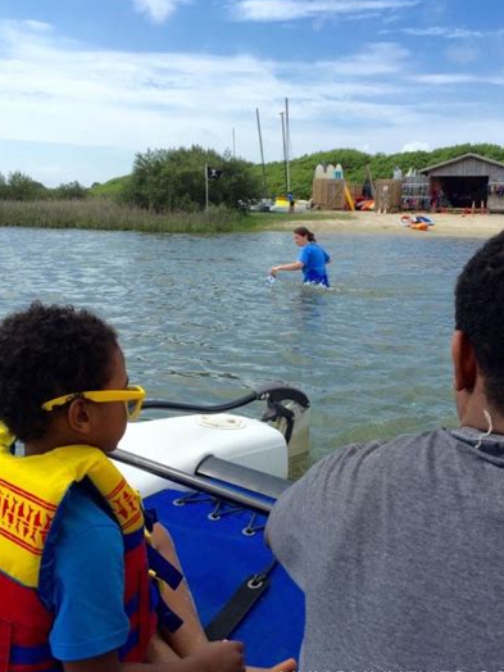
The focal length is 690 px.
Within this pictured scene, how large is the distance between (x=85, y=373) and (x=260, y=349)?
23.5 feet

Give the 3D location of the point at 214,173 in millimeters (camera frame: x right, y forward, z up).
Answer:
(-1783, 33123, 7784)

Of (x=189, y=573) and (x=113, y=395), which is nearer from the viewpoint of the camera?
(x=113, y=395)

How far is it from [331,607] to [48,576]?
491 mm

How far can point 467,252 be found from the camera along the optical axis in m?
22.8

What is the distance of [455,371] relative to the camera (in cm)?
106

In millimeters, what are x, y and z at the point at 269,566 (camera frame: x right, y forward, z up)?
(56, 2204, -723)

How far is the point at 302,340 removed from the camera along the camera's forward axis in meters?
8.83

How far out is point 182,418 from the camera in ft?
10.6

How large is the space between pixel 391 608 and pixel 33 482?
2.09ft

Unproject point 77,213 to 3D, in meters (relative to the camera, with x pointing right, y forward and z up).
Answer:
(-7.57, 29.97, 5.32)

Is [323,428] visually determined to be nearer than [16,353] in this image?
No

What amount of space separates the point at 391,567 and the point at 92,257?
18.8 meters

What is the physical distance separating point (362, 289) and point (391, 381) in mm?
6480

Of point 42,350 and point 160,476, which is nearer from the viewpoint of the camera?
point 42,350

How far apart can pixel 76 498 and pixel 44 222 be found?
29.7 metres

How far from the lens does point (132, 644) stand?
1.39 meters

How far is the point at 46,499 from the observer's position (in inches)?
46.8

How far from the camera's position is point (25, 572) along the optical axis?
118cm

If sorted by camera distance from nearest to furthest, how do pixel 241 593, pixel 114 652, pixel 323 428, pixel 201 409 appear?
pixel 114 652 → pixel 241 593 → pixel 201 409 → pixel 323 428

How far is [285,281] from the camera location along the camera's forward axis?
13553mm

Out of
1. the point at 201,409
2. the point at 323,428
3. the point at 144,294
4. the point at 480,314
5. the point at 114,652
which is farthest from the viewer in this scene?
the point at 144,294

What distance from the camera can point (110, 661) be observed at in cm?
123
